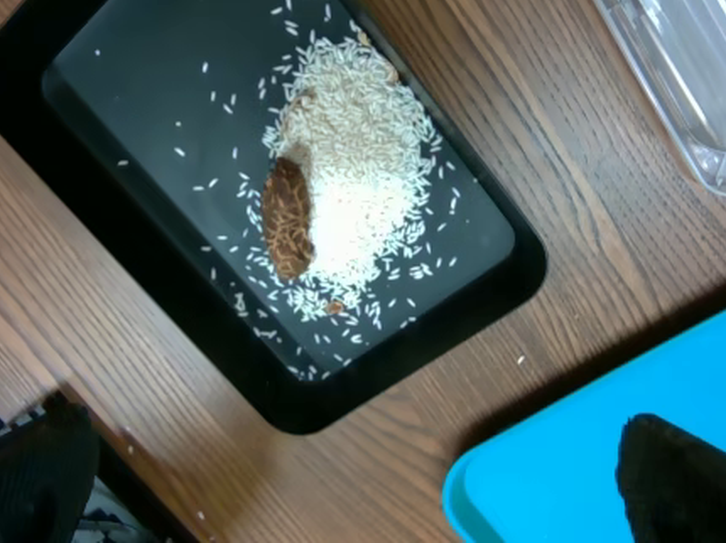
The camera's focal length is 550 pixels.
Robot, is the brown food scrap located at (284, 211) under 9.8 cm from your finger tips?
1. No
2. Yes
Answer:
1
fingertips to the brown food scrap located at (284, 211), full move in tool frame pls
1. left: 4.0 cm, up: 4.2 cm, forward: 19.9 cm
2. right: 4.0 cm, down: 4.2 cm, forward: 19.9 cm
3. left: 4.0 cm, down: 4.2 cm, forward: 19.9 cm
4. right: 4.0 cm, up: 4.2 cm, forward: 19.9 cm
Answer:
3
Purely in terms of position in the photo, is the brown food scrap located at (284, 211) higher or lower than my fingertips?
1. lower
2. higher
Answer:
2
